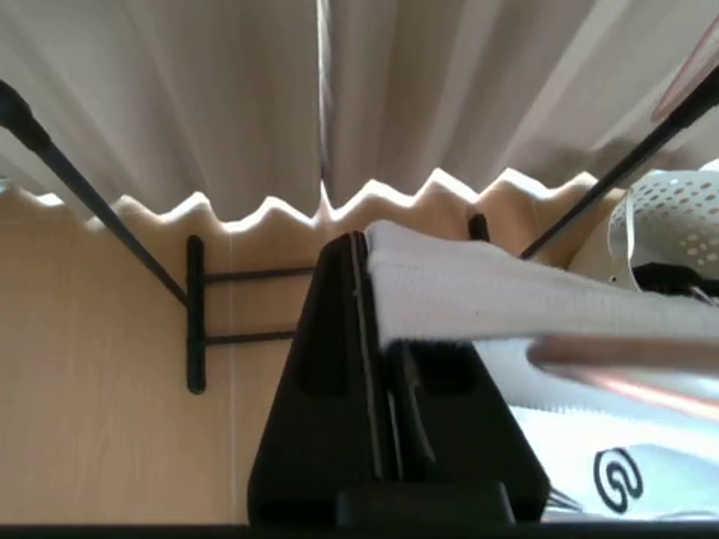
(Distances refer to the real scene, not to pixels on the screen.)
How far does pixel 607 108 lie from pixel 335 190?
62.8cm

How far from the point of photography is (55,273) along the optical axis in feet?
4.128

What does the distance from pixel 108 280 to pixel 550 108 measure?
113.7cm

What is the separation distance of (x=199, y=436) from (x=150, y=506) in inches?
6.97

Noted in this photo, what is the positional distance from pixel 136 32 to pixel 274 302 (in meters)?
0.700

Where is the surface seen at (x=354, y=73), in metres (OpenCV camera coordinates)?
(-0.010, -0.357, 0.897)

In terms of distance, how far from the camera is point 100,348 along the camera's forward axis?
3.918 ft

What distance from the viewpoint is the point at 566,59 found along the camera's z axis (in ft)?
2.913

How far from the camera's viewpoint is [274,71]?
865 mm

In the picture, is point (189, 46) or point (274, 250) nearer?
point (189, 46)

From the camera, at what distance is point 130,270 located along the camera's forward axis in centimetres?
127.4

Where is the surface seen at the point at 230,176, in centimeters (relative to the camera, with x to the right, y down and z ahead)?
(-30.8, -22.2, 115.7)

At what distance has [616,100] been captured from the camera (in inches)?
40.92

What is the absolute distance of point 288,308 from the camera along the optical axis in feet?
4.125

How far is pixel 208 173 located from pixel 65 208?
0.517m

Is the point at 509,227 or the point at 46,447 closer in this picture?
the point at 46,447

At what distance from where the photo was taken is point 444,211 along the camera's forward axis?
137.9 cm

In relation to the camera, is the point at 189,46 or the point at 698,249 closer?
the point at 189,46

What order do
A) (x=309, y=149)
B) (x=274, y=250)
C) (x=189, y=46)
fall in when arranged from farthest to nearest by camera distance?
(x=274, y=250) → (x=309, y=149) → (x=189, y=46)

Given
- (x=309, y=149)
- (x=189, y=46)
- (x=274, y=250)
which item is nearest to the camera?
(x=189, y=46)

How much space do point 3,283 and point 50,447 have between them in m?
0.459

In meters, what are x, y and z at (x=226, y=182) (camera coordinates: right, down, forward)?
(-0.323, -0.210, 1.172)

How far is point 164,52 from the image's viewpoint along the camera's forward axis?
772 mm
